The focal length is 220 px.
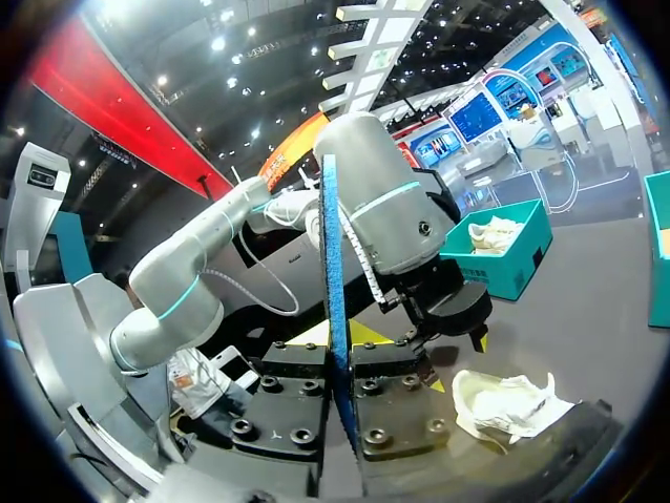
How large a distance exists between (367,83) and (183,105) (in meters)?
5.899

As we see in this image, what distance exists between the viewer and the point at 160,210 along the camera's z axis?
5.389 meters

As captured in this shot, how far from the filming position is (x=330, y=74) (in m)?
5.234

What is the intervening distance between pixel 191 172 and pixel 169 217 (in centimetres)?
166.0

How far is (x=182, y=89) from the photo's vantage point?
3266 mm

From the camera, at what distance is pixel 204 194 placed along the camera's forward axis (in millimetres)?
5995

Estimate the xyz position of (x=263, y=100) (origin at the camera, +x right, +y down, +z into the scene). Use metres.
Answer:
(-2.086, -4.272, 5.044)

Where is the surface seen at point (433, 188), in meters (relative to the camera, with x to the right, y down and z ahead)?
(1.417, -0.900, 2.906)

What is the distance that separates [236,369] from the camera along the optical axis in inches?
78.85

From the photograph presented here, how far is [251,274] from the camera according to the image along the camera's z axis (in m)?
2.586

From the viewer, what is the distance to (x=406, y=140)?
6909mm

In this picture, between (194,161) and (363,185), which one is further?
(194,161)

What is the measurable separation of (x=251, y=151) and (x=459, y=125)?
719.9cm

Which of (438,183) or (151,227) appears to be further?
(151,227)

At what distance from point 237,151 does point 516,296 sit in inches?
305.50

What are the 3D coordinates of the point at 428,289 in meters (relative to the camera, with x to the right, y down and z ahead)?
(0.103, 0.043, 0.228)

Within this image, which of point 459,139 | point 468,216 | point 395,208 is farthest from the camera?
point 459,139

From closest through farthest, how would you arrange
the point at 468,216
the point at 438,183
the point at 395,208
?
the point at 395,208
the point at 468,216
the point at 438,183

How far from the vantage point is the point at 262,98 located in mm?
4957

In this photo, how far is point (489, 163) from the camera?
503.1cm

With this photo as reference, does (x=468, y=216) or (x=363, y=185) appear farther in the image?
(x=468, y=216)

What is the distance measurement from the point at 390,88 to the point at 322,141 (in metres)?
8.944

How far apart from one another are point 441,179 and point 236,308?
134.92 inches
